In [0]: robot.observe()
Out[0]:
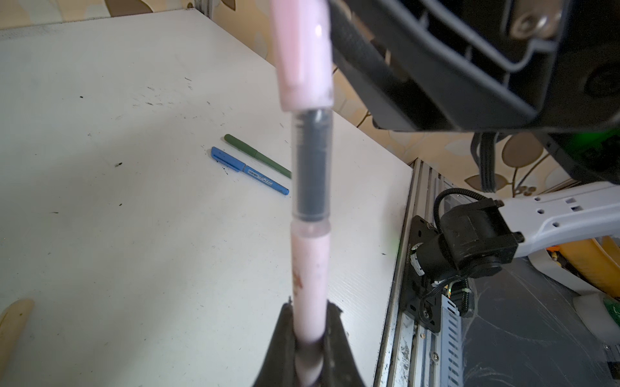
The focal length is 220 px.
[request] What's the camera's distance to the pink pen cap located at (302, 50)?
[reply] 4.6 cm
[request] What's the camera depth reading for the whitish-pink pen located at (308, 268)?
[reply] 6.3 cm
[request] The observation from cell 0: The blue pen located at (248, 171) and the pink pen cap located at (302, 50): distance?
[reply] 32.2 cm
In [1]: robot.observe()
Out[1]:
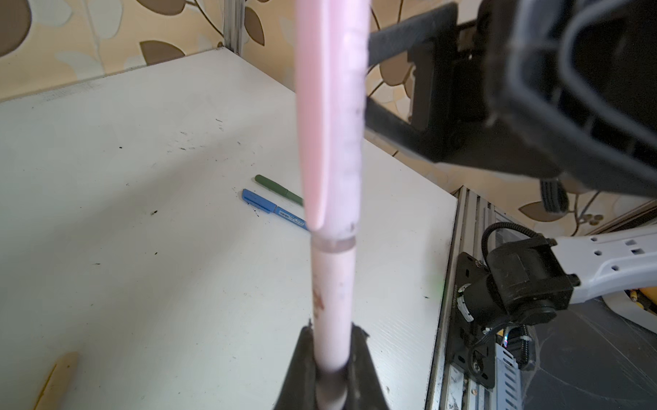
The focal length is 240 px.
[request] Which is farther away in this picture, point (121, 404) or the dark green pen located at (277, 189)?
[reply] the dark green pen located at (277, 189)
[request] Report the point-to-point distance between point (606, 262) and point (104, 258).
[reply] 56.5 cm
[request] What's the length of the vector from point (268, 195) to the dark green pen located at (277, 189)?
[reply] 1.8 cm
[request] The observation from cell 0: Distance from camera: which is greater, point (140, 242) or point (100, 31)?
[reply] point (100, 31)
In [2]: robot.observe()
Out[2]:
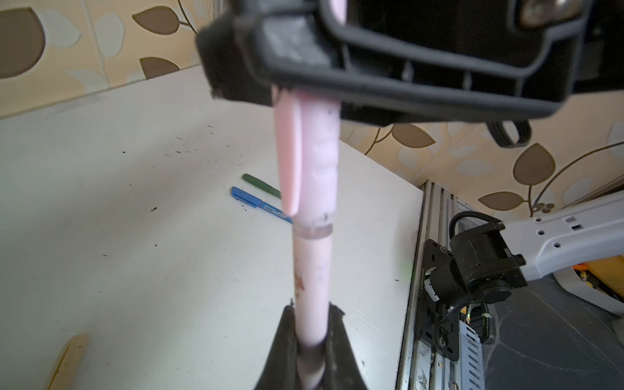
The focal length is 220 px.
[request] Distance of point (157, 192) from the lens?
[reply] 35.1 cm
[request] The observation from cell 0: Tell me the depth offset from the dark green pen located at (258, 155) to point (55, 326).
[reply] -18.5 cm
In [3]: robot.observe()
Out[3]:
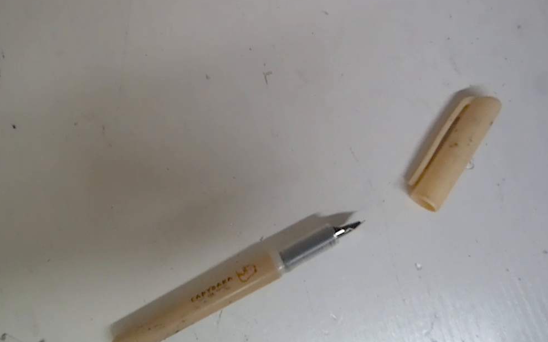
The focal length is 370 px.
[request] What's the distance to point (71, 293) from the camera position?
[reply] 16.4 cm
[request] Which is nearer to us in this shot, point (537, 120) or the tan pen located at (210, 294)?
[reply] the tan pen located at (210, 294)
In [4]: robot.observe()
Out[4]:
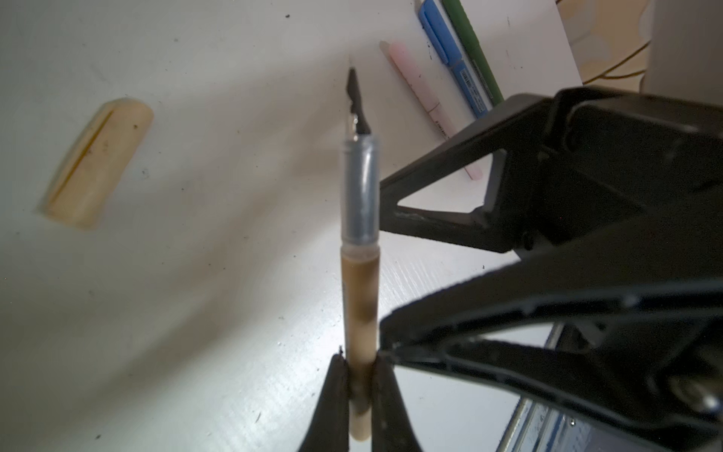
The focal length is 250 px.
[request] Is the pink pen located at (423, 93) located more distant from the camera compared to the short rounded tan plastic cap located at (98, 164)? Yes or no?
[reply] yes
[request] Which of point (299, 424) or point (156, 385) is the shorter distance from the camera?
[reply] point (156, 385)
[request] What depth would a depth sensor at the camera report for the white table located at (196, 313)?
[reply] 12.8 cm
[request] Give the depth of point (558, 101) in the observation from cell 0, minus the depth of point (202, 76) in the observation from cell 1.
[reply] -48.2 cm
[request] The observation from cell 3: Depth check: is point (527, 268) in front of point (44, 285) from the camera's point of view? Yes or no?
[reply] no
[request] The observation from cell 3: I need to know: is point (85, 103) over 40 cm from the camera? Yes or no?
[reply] no
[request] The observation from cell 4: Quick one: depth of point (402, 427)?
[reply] 6.2 cm
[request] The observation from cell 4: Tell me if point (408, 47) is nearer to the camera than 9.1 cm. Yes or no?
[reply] no
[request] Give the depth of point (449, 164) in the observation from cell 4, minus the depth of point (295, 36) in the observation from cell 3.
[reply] -8.5 cm
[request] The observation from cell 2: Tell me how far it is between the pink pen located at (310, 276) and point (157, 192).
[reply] 38.2 cm
